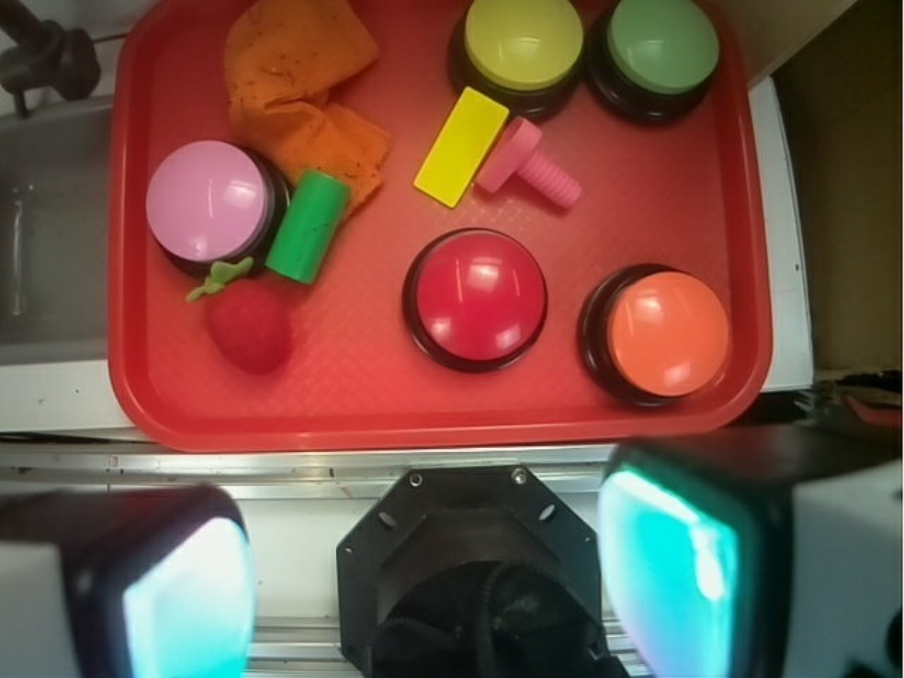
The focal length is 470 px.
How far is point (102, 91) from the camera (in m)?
0.287
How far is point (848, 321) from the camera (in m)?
0.270
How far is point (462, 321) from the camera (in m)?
0.256
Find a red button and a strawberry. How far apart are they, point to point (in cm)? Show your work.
Red button: pixel (478, 297), depth ≈ 25.4 cm
Strawberry: pixel (249, 326), depth ≈ 24.4 cm
Offset in the image plane ≈ 12.2 cm
Depth offset = 25.4 − 24.4 = 1.0 cm
Total distance = √(offset in the image plane² + depth offset²) = √(12.2² + 1.0²) = 12.2 cm
